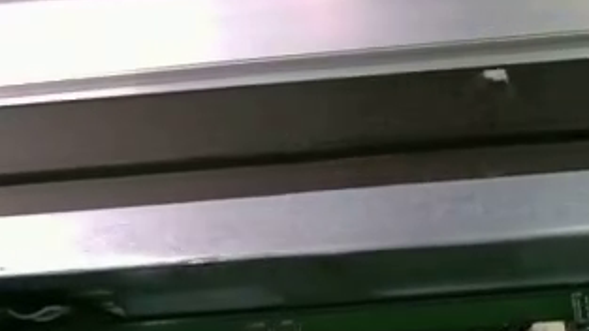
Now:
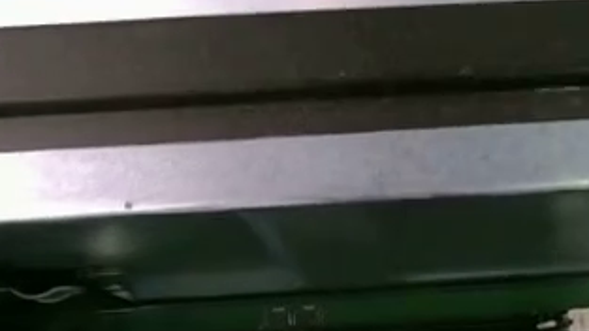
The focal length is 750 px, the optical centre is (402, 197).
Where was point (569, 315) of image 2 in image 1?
[533, 328]
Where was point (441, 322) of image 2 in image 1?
out of view
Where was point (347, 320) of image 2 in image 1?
out of view
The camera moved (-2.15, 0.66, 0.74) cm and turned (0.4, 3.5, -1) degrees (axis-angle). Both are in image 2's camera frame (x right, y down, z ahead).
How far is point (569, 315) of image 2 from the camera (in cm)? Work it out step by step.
Same point in image 1: (533, 328)
Lens distortion: small
With the camera's turn undone = (533, 328) rotated by (-0.4, -3.5, 1) degrees = (484, 334)
Parallax in x = 484 - 569 = -85 px
Pixels from centre = 484 - 402 = 82 px
Depth = (focal length × move right - pixels from centre × move ahead) / parallax = (750 × (-2.15) - 82 × 0.74) / (-85) = (-1612.5 - 60.68) / (-85) = -1673.18 / (-85) = 19.7 cm
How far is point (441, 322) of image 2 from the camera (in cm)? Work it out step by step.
Same point in image 1: out of view, so can't triangulate
Depth by eye ≈ 21.0 cm
